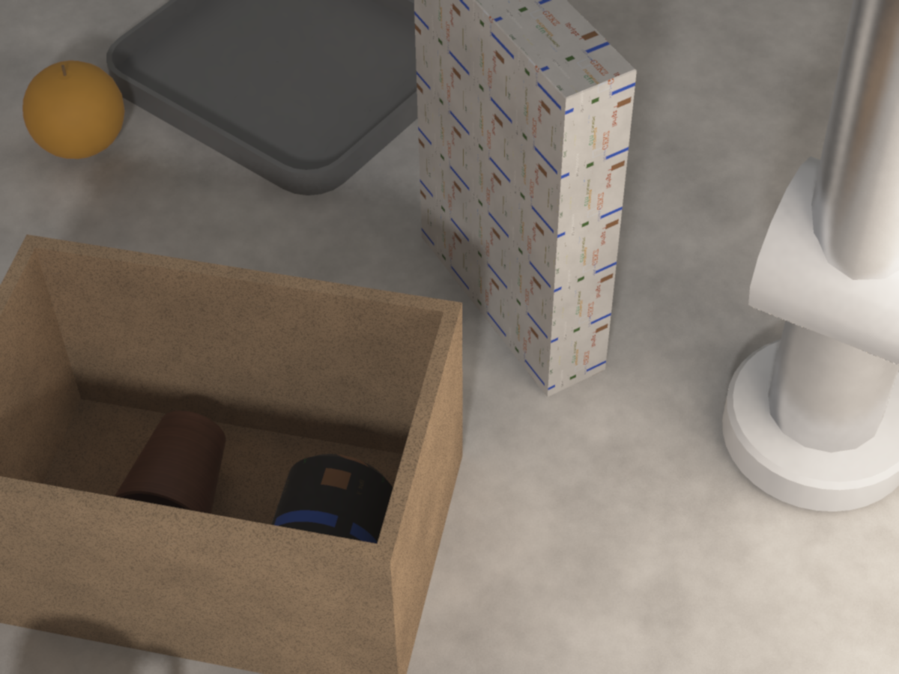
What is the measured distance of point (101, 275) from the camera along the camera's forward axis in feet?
3.59

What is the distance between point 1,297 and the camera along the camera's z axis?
3.475 feet

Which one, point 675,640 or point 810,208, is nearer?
point 810,208

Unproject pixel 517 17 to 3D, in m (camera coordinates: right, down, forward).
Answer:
(0.043, -0.204, 1.036)

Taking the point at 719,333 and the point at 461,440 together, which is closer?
the point at 461,440

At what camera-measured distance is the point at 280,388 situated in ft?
3.78

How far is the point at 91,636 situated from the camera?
3.558ft

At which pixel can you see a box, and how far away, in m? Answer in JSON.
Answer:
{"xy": [525, 171], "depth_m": 1.085}

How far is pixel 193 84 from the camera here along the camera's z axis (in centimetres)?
143.9

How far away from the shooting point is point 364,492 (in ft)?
3.53

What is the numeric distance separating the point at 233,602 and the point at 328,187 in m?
0.45

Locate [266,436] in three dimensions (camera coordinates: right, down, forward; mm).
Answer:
(-134, 73, 1192)

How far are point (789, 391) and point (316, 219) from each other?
0.43 m

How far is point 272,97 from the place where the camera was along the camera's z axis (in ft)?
4.68

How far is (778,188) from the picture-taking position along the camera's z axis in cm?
135.5

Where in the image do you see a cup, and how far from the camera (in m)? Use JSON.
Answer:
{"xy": [178, 463], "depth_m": 1.100}

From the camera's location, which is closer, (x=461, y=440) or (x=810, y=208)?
(x=810, y=208)

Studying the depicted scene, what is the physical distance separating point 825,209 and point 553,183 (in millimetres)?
177

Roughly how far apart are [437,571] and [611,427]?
177 mm
